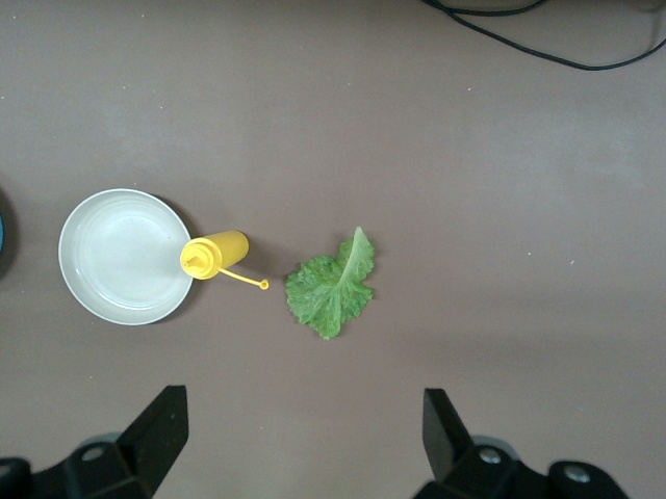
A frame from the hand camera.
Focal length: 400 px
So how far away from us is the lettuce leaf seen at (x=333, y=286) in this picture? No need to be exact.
Looks like 580 mm.
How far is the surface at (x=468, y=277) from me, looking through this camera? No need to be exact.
That's 593 mm.
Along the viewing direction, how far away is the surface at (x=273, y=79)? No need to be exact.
About 560 mm.
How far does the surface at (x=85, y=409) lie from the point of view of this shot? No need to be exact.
634 mm.
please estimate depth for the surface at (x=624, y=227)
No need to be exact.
I'd estimate 578 mm.
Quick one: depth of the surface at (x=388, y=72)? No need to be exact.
556 mm.
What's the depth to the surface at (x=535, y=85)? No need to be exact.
I'd estimate 554 mm.
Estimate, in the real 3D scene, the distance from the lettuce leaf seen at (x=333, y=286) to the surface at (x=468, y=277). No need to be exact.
My estimate is 200 mm.
